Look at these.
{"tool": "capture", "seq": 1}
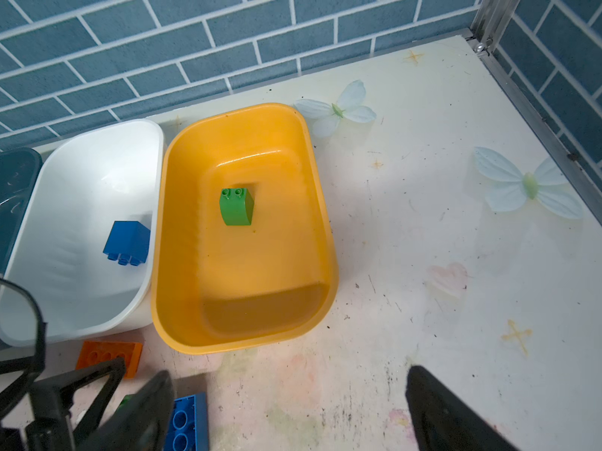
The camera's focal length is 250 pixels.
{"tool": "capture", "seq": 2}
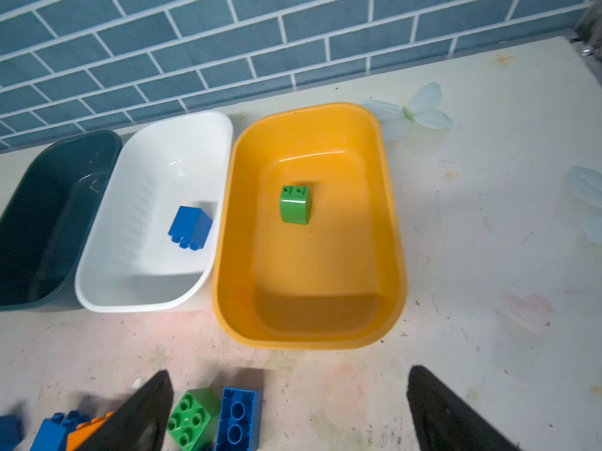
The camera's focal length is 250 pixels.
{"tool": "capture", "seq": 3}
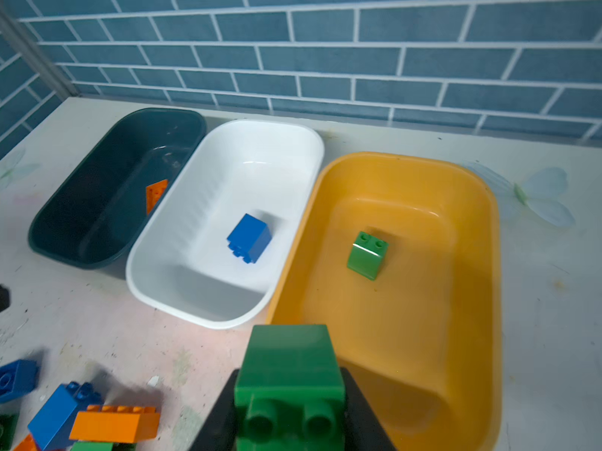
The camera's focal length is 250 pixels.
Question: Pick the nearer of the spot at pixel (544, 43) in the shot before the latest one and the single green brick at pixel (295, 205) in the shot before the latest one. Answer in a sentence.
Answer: The single green brick at pixel (295, 205) in the shot before the latest one is closer.

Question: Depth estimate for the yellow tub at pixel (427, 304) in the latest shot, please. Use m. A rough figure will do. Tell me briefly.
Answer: That's 0.26 metres.

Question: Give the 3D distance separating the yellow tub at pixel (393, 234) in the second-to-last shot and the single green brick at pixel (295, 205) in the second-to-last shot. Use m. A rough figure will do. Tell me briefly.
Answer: About 0.12 metres apart.

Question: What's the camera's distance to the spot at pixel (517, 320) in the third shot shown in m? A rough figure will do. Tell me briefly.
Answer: Depth: 0.25 metres.

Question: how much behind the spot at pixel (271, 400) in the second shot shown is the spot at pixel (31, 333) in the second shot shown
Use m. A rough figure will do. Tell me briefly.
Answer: Depth difference is 0.08 metres.

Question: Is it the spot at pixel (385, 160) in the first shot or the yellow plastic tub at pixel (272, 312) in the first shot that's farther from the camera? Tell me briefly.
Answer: Probably the spot at pixel (385, 160) in the first shot.

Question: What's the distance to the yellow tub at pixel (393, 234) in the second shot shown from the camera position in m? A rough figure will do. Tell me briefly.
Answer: Approximately 0.22 metres.

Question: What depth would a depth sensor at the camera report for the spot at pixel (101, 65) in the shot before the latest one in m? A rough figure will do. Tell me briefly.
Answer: About 0.42 metres.

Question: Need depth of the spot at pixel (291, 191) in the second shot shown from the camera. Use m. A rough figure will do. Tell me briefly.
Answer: 0.30 metres from the camera.

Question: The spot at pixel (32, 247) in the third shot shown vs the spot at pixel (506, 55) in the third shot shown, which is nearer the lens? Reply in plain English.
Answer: Looks like the spot at pixel (32, 247) in the third shot shown.

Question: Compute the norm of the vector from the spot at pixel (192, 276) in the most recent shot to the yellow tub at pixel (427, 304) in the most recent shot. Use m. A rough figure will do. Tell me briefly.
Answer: The distance is about 0.26 metres.

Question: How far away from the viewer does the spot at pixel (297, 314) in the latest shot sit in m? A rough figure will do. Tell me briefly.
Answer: Its depth is about 0.26 metres.

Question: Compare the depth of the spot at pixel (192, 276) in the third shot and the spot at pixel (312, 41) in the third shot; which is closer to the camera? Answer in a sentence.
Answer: The nearer one is the spot at pixel (192, 276) in the third shot.

